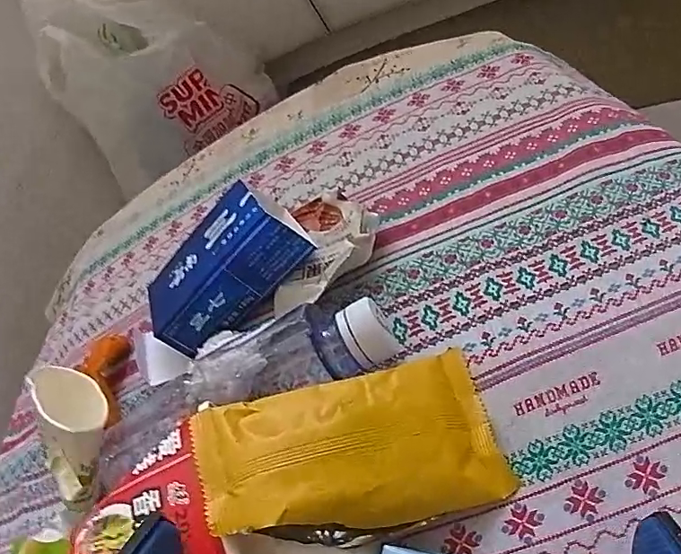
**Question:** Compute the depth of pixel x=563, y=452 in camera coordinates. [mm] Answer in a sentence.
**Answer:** The z-distance from the camera to pixel x=563, y=452 is 212 millimetres.

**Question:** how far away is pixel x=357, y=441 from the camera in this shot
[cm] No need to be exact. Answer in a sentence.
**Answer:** The distance between the lens and pixel x=357, y=441 is 21 centimetres.

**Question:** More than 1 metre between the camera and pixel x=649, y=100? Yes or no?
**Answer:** no

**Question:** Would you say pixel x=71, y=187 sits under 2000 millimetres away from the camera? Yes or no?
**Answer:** yes

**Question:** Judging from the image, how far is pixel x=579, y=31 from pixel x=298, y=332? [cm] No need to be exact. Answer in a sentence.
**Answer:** Going straight from pixel x=579, y=31 to pixel x=298, y=332 covers 76 centimetres.

